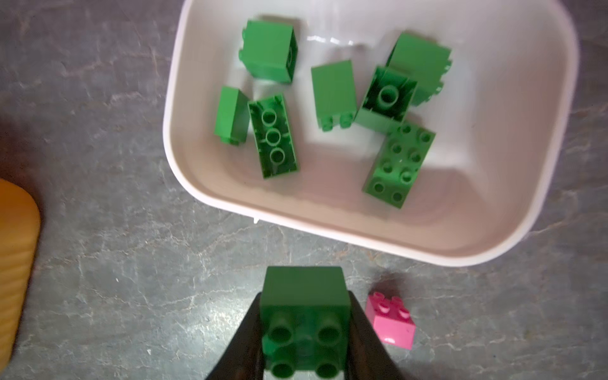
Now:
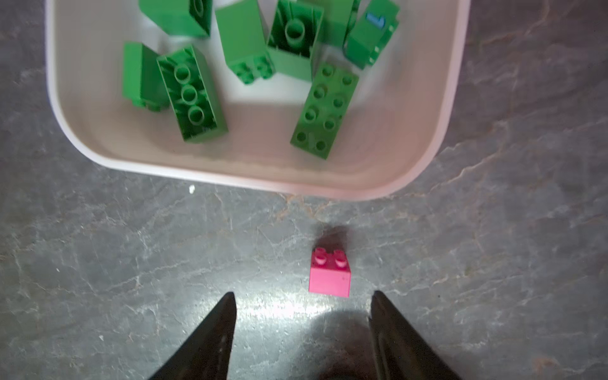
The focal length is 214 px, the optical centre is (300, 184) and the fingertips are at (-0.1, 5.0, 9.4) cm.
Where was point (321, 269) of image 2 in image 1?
[385, 318]
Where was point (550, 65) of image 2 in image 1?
out of view
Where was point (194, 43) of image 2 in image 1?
[280, 89]
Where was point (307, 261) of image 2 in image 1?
[362, 303]
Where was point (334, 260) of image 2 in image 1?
[397, 309]
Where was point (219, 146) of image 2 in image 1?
[289, 183]
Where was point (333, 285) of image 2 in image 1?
[397, 335]
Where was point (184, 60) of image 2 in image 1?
[272, 106]
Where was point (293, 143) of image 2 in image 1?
[368, 192]
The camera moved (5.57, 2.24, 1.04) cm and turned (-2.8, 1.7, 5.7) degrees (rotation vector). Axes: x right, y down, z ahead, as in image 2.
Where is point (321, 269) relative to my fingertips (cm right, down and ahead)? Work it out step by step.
Match in image 1: (385, 318)
Lens distortion: small
With the camera's turn undone = (385, 318) rotated by (2.8, -1.7, -5.7) degrees = (387, 294)
Parallax in x = 387 - 321 = 66 px
Pixels from centre = 387 - 300 = 87 px
Depth = (focal length * move right - pixels from centre * move ahead) / parallax = (214 * 5.57 - 87 * 1.04) / 66 = (1191.98 - 90.48) / 66 = 1101.5 / 66 = 16.7 cm
Right of the camera ~ 1.7 cm
Down from the camera ~ 6.2 cm
From the fingertips = (right, down, depth) - fingertips = (1.7, 6.2, 16.7) - (-0.1, 5.0, 9.4) = (1.8, 1.2, 7.3) cm
Is that point where the fingertips would close? no
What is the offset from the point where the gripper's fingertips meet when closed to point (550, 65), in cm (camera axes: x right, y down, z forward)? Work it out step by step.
Match in image 1: out of view, so can't triangulate
Depth ~ 16.7 cm
Right of the camera ~ 19.7 cm
Down from the camera ~ -8.8 cm
From the fingertips = (right, down, depth) - fingertips = (19.7, -8.8, 16.7) - (-0.1, 5.0, 9.4) = (19.8, -13.8, 7.3) cm
Is that point where the fingertips would close? no
